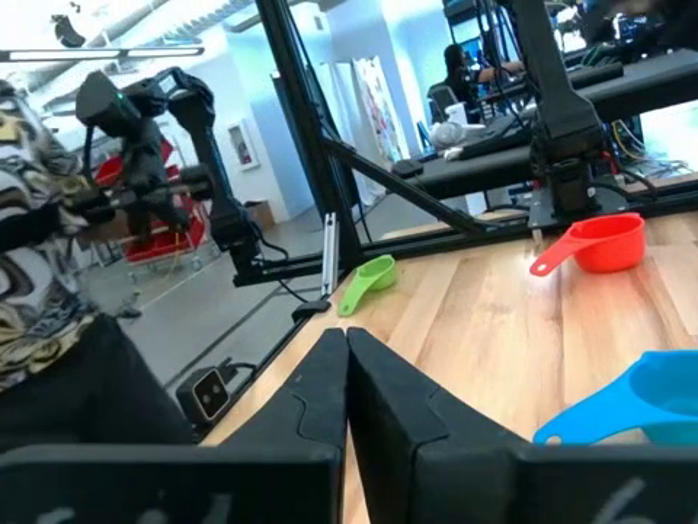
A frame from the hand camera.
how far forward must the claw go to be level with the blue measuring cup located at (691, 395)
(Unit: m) 0.161 m
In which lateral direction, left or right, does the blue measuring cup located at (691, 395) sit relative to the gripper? Right
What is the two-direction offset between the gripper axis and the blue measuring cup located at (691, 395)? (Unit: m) Right 0.247 m / down 0.134 m
